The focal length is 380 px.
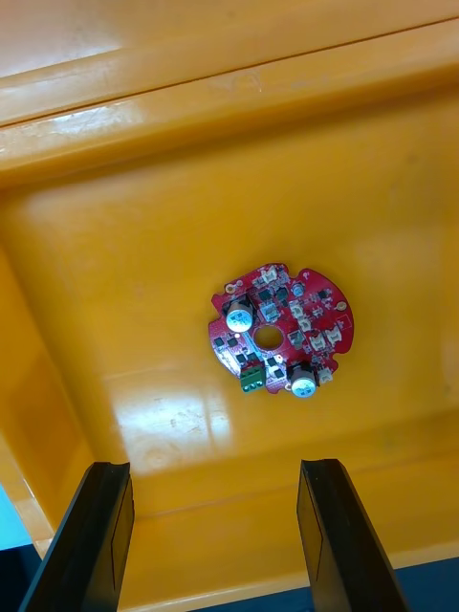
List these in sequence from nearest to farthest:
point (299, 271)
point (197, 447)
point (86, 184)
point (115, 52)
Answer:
point (115, 52), point (86, 184), point (299, 271), point (197, 447)

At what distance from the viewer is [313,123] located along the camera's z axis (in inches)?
8.17

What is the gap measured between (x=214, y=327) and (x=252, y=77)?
146 millimetres

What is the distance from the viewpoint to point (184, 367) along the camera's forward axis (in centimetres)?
25.9

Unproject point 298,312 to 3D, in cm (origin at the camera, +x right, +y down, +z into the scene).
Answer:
(4.8, 0.9, 22.8)

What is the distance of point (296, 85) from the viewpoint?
144mm

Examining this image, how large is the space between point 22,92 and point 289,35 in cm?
10.2

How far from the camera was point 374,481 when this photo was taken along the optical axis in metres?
0.296

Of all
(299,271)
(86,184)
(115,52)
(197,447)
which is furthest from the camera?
(197,447)

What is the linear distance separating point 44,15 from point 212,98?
0.113 meters

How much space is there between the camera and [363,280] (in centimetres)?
24.2

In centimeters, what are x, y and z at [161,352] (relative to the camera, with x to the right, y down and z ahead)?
(-4.0, 3.8, 25.4)

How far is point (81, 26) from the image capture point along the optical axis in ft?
0.615

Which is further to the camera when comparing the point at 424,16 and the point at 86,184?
the point at 86,184

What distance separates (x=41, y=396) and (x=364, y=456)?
24.4 centimetres

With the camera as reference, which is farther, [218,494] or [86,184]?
[218,494]

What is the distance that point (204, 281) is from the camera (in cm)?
23.7

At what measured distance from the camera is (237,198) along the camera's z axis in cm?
22.0

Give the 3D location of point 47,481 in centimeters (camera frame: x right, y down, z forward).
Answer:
(-10.6, 11.3, 22.7)

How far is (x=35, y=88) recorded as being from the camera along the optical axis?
0.140m

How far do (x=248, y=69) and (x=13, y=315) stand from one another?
0.187 meters

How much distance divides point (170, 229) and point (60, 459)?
16.6 cm
